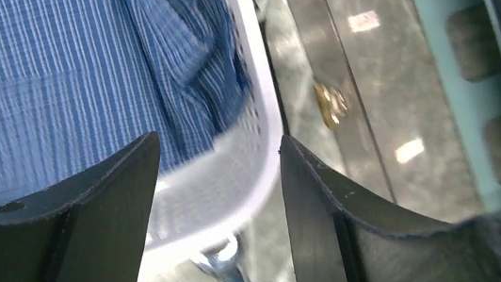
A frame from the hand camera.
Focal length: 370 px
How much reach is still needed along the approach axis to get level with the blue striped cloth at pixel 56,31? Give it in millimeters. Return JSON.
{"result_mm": 122}
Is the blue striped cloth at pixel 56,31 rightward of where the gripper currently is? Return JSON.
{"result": false}
